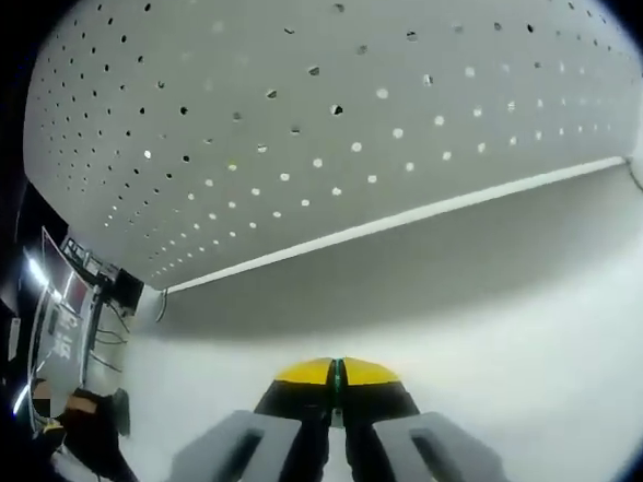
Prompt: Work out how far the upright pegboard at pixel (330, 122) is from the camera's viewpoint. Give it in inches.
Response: 4.5 inches

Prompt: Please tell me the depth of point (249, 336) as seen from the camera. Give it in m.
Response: 0.185 meters

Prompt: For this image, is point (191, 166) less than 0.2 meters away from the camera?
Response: yes

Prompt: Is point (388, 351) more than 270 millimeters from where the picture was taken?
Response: no

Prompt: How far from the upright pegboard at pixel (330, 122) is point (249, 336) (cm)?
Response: 17.7 centimeters

